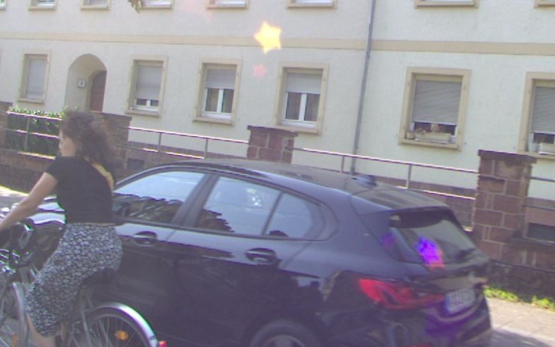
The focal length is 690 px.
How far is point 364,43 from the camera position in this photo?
16.2 m

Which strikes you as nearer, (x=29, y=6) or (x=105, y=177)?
(x=105, y=177)

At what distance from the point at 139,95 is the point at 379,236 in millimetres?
17449

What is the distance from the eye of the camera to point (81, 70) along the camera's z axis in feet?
73.8

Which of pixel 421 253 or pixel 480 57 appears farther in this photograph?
pixel 480 57

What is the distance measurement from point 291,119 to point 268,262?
13.9m

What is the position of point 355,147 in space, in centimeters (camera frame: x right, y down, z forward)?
(184, -59, 1612)

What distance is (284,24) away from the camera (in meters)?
17.5

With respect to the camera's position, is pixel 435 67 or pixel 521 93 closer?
pixel 521 93

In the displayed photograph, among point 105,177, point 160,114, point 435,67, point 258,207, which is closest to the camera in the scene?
point 105,177

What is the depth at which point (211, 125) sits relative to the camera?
61.4 feet

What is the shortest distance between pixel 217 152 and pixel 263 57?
9.09 ft

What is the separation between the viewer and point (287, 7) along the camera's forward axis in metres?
17.5

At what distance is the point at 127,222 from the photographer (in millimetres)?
3587

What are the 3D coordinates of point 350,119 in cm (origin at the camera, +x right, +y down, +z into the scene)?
(175, -122, 1631)

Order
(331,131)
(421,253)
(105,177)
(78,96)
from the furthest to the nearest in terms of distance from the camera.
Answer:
(78,96) → (331,131) → (421,253) → (105,177)

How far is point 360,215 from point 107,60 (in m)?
18.5

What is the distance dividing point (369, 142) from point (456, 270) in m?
11.9

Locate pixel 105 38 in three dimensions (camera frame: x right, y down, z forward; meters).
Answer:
(-5.24, -3.96, 21.44)

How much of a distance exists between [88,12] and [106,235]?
1965 cm

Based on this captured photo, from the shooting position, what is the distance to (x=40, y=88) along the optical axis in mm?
23210

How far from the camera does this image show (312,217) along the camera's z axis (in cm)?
429

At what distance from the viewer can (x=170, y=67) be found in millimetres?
19782
